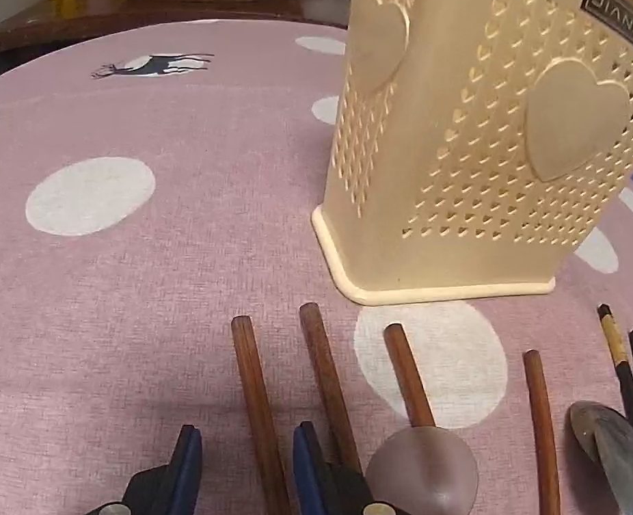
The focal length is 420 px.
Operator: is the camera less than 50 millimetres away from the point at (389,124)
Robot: no
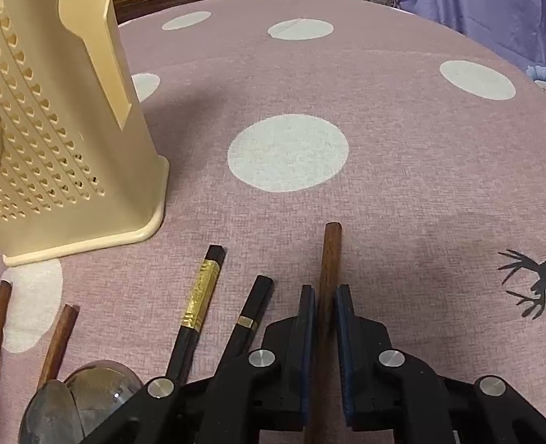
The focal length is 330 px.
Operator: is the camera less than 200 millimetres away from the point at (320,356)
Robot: yes
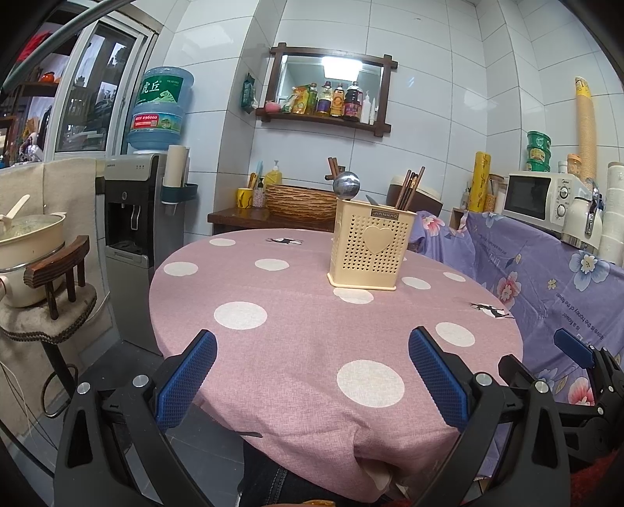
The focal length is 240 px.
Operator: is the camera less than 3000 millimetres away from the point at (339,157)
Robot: yes
